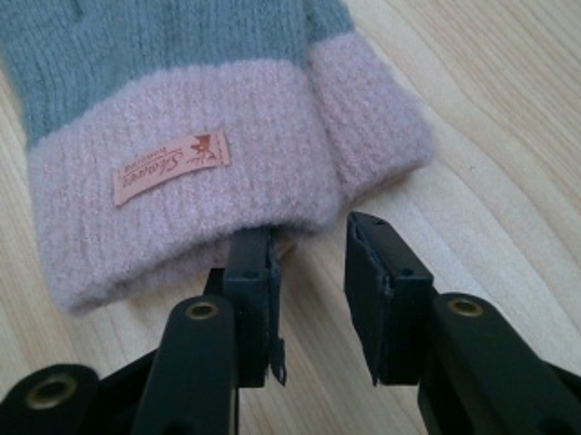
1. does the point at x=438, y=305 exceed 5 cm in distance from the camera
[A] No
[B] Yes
B
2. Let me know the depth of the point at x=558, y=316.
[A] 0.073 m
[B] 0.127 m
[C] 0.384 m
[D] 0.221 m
B
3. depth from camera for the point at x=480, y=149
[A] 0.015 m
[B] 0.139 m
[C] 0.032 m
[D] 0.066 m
B
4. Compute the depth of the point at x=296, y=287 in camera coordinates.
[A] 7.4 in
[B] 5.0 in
B
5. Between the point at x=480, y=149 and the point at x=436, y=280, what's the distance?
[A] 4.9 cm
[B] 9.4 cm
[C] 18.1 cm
A
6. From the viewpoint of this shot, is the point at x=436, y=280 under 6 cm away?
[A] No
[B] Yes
A
